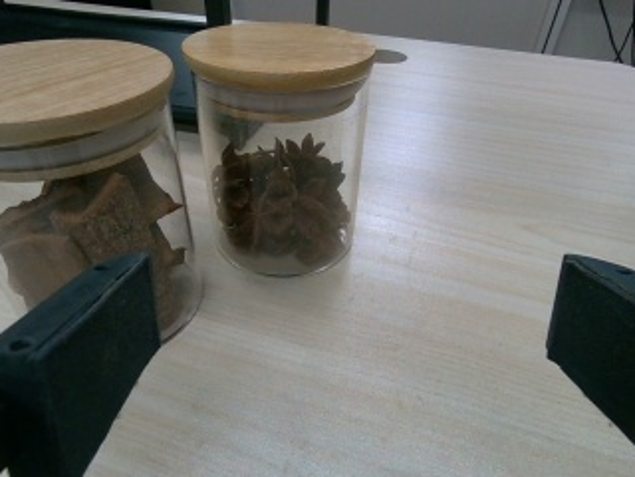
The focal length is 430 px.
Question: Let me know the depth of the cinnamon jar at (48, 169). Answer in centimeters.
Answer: Maybe 10 cm.

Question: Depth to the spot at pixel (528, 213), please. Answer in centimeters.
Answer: Maybe 23 cm.

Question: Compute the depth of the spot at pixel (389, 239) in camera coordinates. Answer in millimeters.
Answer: The spot at pixel (389, 239) sits about 205 mm away.

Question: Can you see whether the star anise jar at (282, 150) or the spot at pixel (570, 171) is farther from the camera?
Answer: The spot at pixel (570, 171) is deeper.

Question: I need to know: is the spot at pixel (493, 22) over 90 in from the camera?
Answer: no

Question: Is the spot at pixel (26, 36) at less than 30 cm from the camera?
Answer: no

